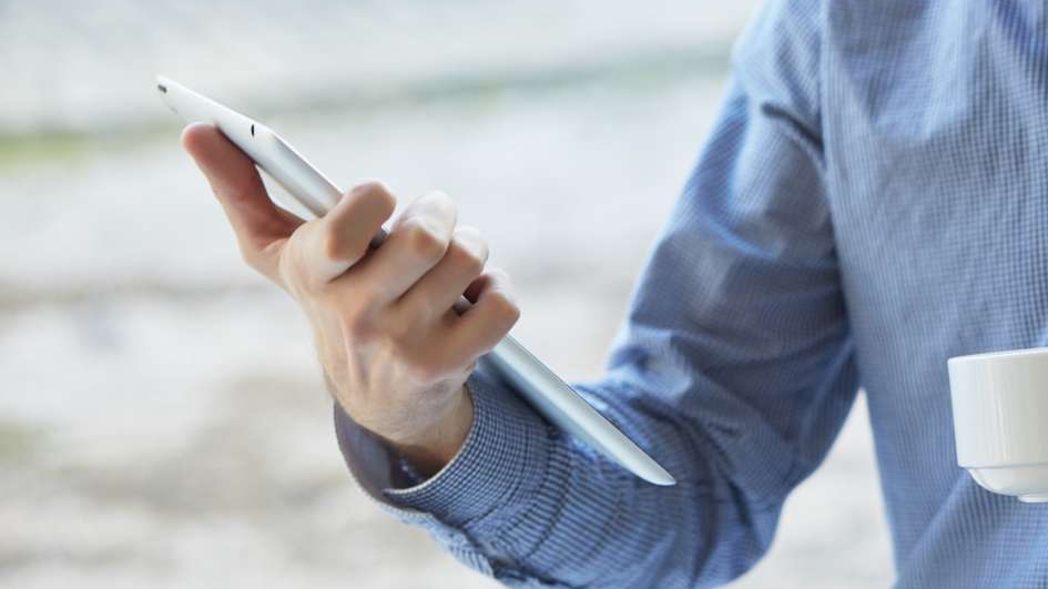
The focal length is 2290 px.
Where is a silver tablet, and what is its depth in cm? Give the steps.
Pixel: (498, 358)
Endpoints: (158, 77), (673, 481)
Apparent size = √((673 − 158)² + (481 − 77)²) = 655 px
True size ≈ 25.0 cm
Distance from the camera = focal length × true size ÷ apparent size = 2290 × 25.0 ÷ 655 = 87.4 cm
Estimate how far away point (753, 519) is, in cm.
107.7
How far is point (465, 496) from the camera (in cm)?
95.0
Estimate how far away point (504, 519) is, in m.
0.968
